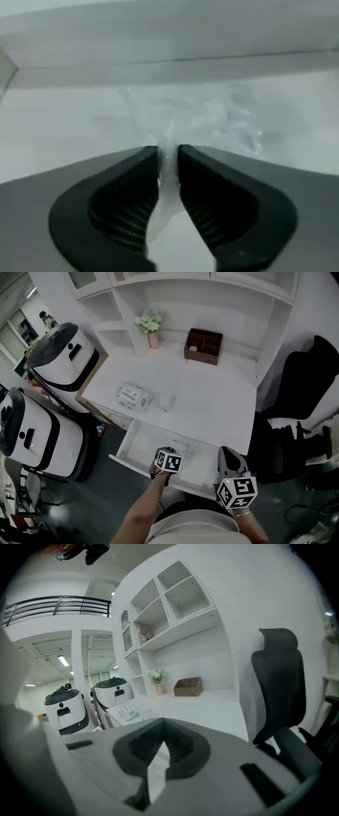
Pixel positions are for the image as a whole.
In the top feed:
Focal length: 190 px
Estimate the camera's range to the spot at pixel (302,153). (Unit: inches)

6.9 inches.

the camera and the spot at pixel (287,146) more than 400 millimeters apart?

No.

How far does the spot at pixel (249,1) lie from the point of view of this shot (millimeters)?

89 millimeters.

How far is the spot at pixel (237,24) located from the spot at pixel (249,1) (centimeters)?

7.9 centimeters.

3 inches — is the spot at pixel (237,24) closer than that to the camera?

No.

